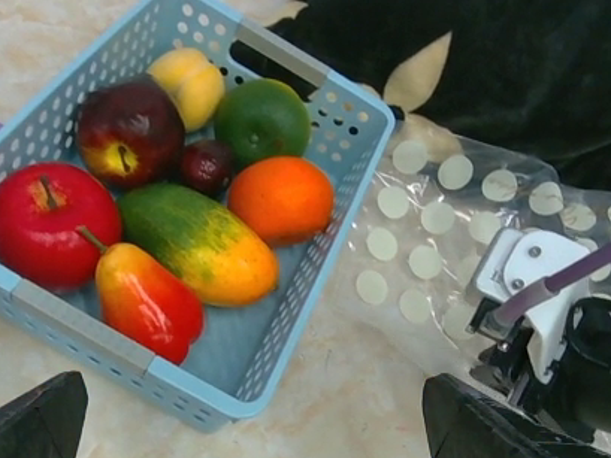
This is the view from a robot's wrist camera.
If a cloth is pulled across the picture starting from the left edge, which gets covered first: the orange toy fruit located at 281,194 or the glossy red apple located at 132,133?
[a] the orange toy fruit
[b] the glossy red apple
[b] the glossy red apple
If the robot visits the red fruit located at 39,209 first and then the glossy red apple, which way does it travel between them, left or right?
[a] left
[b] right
[b] right
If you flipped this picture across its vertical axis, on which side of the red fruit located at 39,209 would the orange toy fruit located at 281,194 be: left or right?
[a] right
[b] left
[b] left
